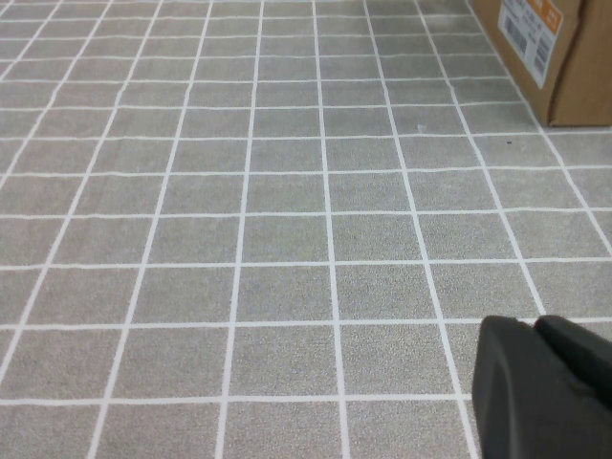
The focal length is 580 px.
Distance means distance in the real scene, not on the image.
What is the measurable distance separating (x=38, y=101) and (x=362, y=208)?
26.0 centimetres

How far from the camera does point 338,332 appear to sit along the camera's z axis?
269mm

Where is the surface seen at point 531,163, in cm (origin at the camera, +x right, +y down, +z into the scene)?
(14.2, -4.9, 36.5)

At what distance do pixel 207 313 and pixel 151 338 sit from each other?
0.091 ft

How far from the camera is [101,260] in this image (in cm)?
30.6

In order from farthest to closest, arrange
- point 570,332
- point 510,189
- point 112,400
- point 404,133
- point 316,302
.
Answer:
1. point 404,133
2. point 510,189
3. point 316,302
4. point 112,400
5. point 570,332

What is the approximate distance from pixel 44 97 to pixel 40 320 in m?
0.224

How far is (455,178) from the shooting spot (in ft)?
1.164

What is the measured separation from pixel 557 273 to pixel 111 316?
221 mm

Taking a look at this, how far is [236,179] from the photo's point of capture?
0.357 m

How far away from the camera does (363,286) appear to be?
29.0 centimetres

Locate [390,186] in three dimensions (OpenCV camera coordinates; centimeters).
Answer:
(5.3, -3.4, 34.9)

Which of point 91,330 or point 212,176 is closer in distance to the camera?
point 91,330

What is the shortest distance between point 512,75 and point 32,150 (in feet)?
1.140

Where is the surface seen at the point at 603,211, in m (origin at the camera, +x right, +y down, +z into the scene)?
(0.170, -0.017, 0.330)

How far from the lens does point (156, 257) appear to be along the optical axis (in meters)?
0.307

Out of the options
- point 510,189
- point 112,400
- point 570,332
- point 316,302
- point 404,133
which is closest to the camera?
point 570,332

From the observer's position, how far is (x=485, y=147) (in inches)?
14.90

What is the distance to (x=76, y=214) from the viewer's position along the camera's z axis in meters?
0.334

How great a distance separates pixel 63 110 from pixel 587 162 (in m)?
0.356

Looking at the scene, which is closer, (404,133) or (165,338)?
(165,338)

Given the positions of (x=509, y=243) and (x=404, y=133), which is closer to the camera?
(x=509, y=243)

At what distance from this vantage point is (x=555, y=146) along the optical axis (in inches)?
14.91
